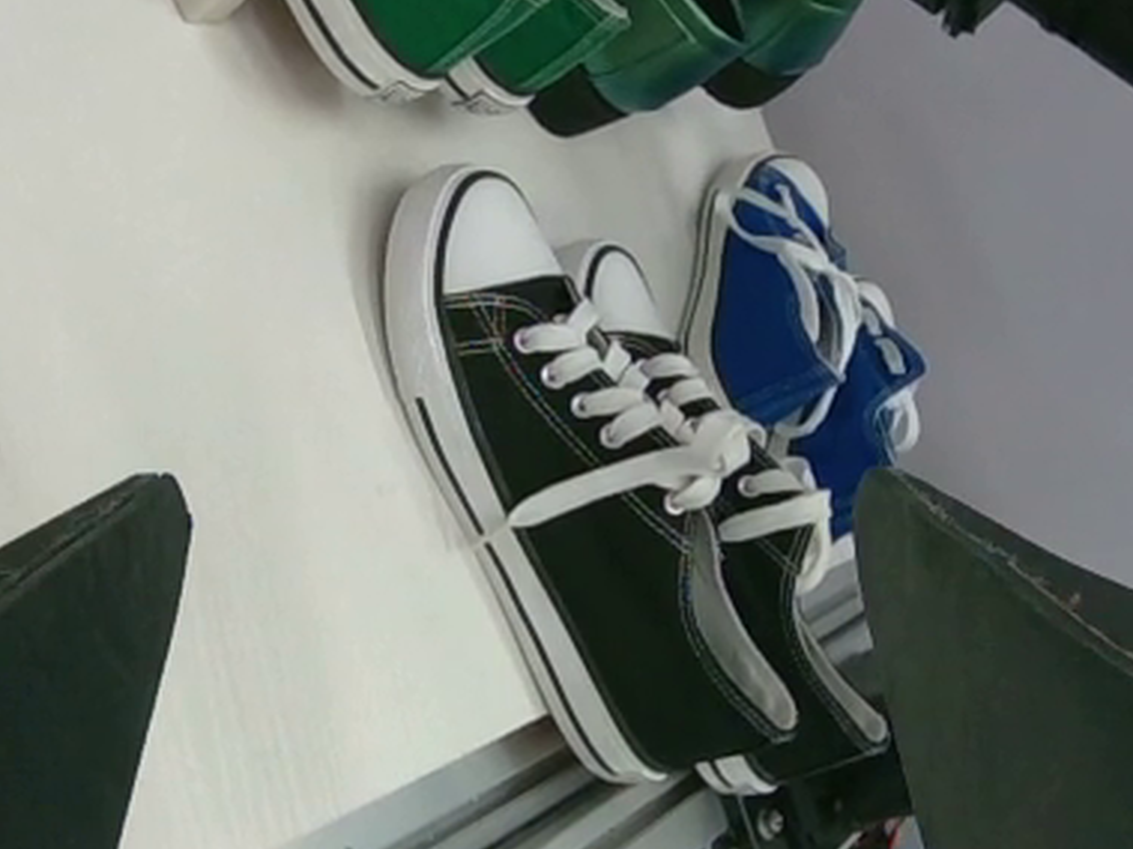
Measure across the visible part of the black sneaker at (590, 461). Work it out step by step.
Real size ≈ 24.9 cm
Edges: (448, 168), (732, 754)
Size in pixels = √((732 − 448)² + (754 − 168)²) = 651 px
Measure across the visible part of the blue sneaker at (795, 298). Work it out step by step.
Real size ≈ 9.2 cm
Edges: (694, 281), (859, 309)
Size in pixels = √((859 − 694)² + (309 − 281)²) = 167 px
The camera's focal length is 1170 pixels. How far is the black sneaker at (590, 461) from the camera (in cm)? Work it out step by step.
Depth = focal length × real size ÷ size in pixels = 1170 × 24.9 ÷ 651 = 44.8 cm
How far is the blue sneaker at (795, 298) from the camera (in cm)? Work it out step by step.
Depth = focal length × real size ÷ size in pixels = 1170 × 9.2 ÷ 167 = 64.5 cm
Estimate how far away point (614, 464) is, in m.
0.431
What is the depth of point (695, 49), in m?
0.554
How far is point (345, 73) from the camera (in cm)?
43.4
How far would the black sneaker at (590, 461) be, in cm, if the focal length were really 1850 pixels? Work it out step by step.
Depth = focal length × real size ÷ size in pixels = 1850 × 24.9 ÷ 651 = 70.8 cm
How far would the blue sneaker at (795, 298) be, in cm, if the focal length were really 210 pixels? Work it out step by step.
Depth = focal length × real size ÷ size in pixels = 210 × 9.2 ÷ 167 = 11.6 cm
